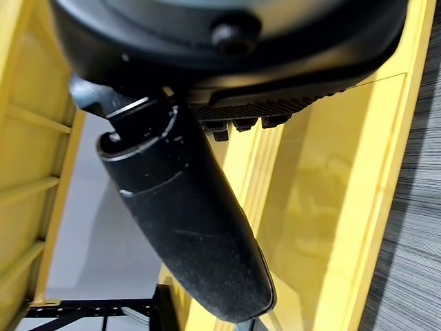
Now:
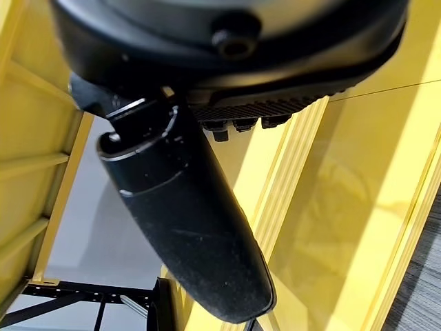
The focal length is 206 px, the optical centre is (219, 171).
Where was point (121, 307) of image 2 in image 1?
[123, 318]
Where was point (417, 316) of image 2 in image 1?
[397, 289]
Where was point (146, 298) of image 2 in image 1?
[147, 307]
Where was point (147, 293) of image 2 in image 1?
[147, 302]
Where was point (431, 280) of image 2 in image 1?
[406, 255]
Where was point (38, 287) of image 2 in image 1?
[40, 309]
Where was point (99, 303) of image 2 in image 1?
[102, 317]
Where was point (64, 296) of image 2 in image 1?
[66, 315]
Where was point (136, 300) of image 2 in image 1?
[137, 309]
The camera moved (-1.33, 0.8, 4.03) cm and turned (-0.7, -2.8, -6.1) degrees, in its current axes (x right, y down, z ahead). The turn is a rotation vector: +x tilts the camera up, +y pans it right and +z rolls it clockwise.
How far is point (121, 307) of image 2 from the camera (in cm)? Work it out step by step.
Match in image 1: (123, 318)
Lens distortion: small
Without the rotation = (123, 318) rotated by (0.7, 2.8, 6.1) degrees = (121, 301)
Shift in y = 301 − 307 = -6 px, too small to triangulate
Depth by eye ≈ 70.8 cm
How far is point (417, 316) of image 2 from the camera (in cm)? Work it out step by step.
Match in image 1: (397, 289)
Lens distortion: too large to triangulate
Depth by eye ≈ 49.2 cm
